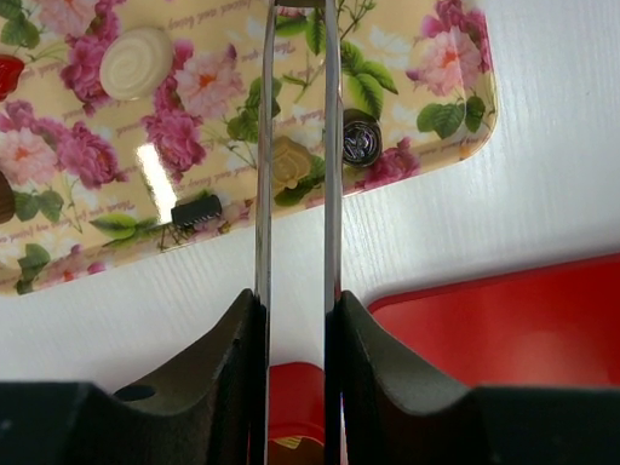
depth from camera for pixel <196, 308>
About 28.5 centimetres

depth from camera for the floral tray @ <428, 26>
About 22.6 centimetres

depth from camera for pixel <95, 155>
About 24.7 centimetres

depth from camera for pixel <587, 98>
About 24.1 centimetres

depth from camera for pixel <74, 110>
About 23.9 centimetres

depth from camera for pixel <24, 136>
About 24.3 centimetres

